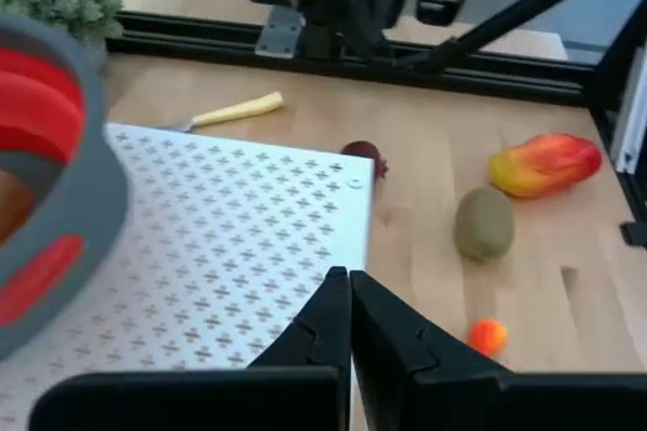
1. How wide is the brown-green oval fruit at (484, 217) from the gripper's point of view, in centimeters? No need to be exact. Spell it out.
Five centimetres
2. Please compute the straight-line distance between the brown-green oval fruit at (484, 217) and the dark-red fruit at (367, 148). In centimeters, please. No need to be exact. Spell it out.
Thirteen centimetres
3. please estimate depth for the brown-green oval fruit at (484, 217)
In centimeters, please. No need to be exact. Spell it out.
Thirty-six centimetres
